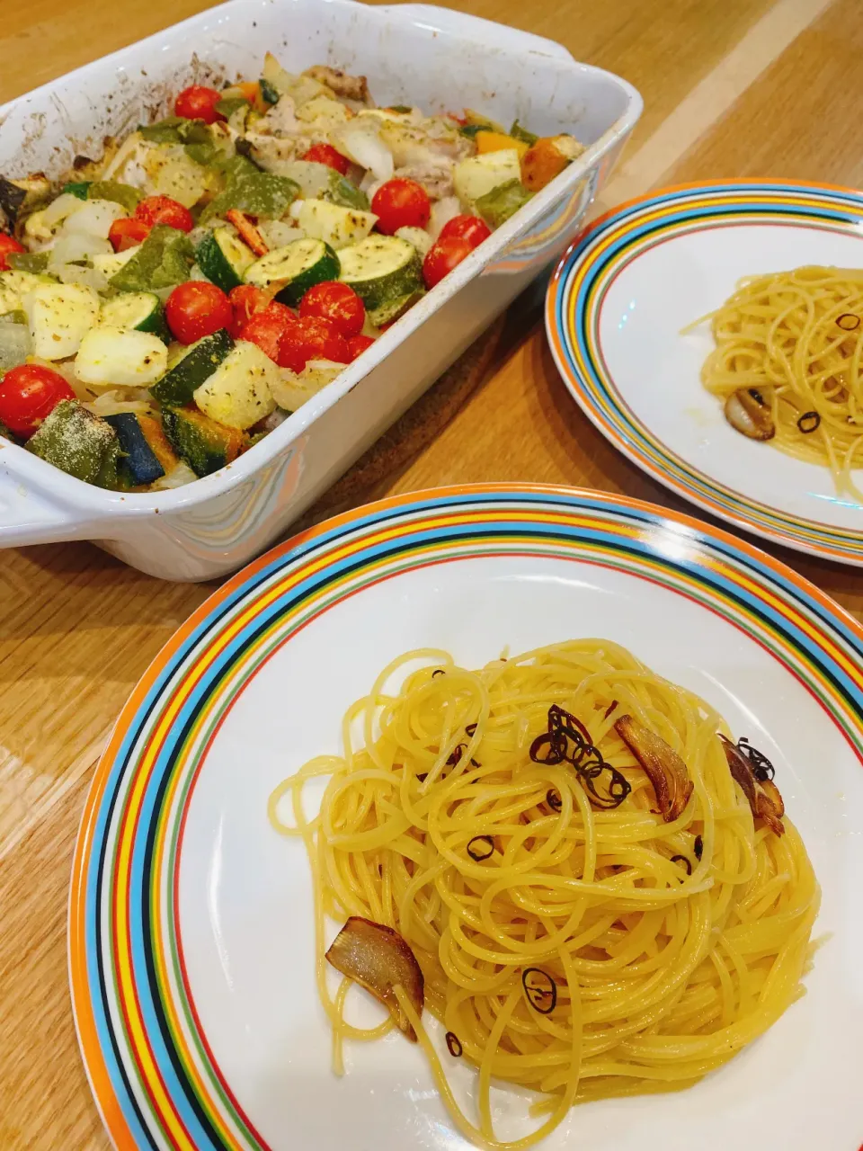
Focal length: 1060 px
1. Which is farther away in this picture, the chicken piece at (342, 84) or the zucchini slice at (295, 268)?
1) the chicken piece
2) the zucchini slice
1) the chicken piece
